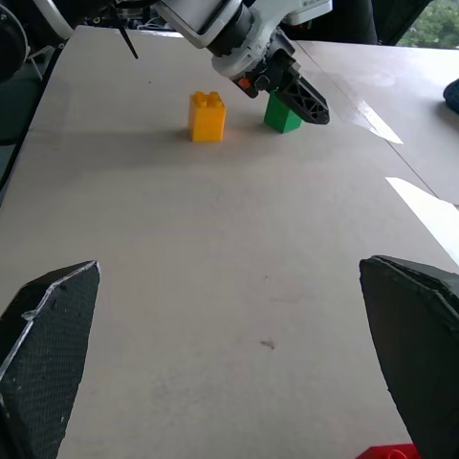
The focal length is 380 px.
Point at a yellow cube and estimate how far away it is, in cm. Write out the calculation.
Position in the image: (207, 109)
Opposite edges: (207, 95), (207, 141)
Span in pixels = 141 - 95 = 46 px
Actual span: about 4.3 cm
Distance from the camera = focal length * actual span / span in pixels = 380 * 4.3 / 46 = 35.5 cm
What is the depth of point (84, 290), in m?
0.090
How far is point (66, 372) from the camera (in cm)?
7.7
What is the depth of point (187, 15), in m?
0.286
